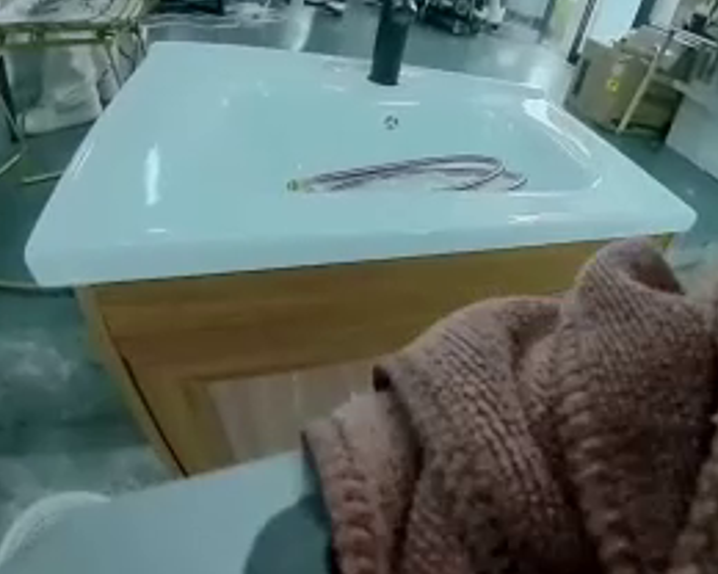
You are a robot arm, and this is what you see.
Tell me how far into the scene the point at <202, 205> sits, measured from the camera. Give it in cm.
30.5
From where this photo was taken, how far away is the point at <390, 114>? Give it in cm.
52.2
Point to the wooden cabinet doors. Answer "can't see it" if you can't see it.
<321, 338>
